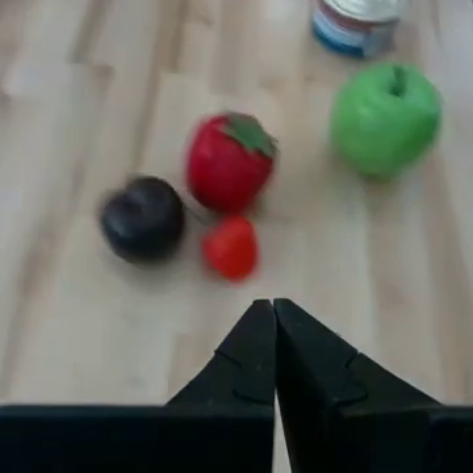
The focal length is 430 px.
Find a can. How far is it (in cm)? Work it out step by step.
Location: (355, 24)
Edges: (313, 28), (393, 28)
Apparent span = 393 - 313 = 80 px
Actual span: about 7.3 cm
Depth = focal length * actual span / apparent span = 430 * 7.3 / 80 = 39.2 cm
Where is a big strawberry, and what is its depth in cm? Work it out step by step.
Location: (233, 153)
Edges: (214, 210), (246, 114)
Apparent span = sqrt((246 - 214)^2 + (210 - 114)^2) = 101 px
Actual span: about 7.0 cm
Depth = focal length * actual span / apparent span = 430 * 7.0 / 101 = 29.8 cm
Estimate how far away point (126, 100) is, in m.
0.366
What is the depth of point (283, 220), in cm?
32.4
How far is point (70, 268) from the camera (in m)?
0.295
